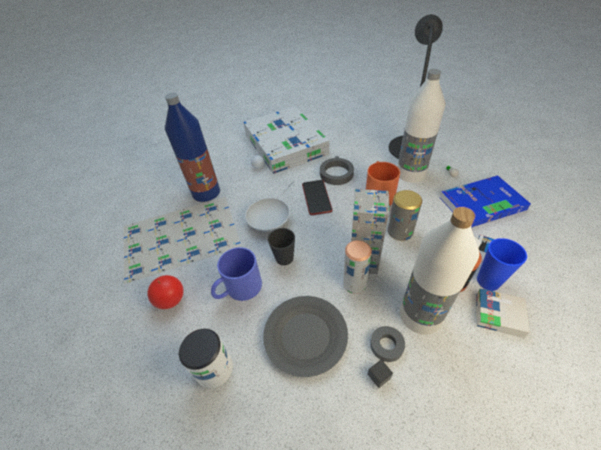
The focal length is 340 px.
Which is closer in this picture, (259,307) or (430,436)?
(430,436)

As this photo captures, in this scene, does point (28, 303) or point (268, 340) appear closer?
point (268, 340)

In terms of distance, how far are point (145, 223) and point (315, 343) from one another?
0.597 meters

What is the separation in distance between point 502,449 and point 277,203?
70.7cm

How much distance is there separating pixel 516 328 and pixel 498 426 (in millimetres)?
185

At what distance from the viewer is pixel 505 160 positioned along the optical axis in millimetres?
1047

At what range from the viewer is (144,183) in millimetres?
1081

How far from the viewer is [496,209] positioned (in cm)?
87.6

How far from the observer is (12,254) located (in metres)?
0.909

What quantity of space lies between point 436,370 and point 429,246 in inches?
10.68

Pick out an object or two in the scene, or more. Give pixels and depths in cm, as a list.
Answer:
- mug [383, 174]: 95.7 cm
- box [371, 222]: 66.6 cm
- cube [380, 373]: 61.2 cm
- cup [497, 269]: 68.3 cm

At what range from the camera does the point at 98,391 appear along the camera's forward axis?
2.144 feet

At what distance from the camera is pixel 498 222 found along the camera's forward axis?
87.8 cm

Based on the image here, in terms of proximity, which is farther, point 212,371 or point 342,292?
point 342,292

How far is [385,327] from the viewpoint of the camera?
685 millimetres

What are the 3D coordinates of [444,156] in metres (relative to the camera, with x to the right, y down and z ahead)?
(0.462, -0.221, 1.078)

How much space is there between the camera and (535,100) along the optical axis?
4.177 ft

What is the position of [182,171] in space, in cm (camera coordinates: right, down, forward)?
(-32.6, -14.9, 93.1)
